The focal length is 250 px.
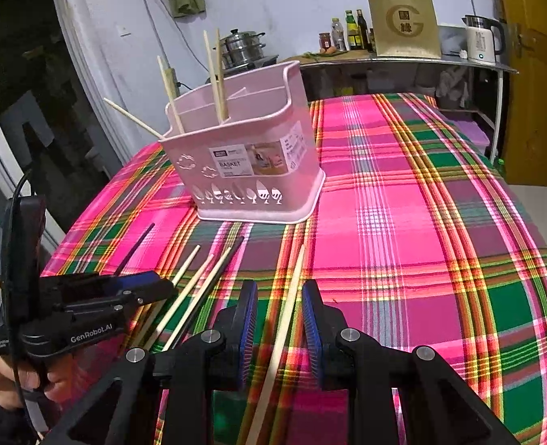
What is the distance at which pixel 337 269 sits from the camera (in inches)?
7.54

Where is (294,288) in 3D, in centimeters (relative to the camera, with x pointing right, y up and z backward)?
(1.7, -5.1, -18.9)

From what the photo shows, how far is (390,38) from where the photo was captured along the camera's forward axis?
0.755 metres

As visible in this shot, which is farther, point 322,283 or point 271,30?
point 271,30

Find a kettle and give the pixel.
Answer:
(482, 38)

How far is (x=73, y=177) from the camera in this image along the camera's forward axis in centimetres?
234.9

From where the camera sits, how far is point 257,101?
216 mm

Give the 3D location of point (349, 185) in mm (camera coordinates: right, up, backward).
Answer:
(84, 41, -266)

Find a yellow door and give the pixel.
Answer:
(542, 75)

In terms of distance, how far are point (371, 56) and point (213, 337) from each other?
1204mm

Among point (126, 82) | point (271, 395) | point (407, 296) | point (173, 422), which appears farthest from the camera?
point (126, 82)

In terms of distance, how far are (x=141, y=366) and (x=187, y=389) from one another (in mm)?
18

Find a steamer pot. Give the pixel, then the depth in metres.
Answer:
(244, 46), 1.067 metres

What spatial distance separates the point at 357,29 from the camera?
3.370ft

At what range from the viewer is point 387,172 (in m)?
0.262

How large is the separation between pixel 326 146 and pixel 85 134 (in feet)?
10.622

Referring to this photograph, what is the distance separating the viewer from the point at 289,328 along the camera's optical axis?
0.546 feet

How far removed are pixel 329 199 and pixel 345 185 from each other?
1.18 inches

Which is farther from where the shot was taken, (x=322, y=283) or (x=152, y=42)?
(x=152, y=42)

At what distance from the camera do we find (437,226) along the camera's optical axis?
0.616ft
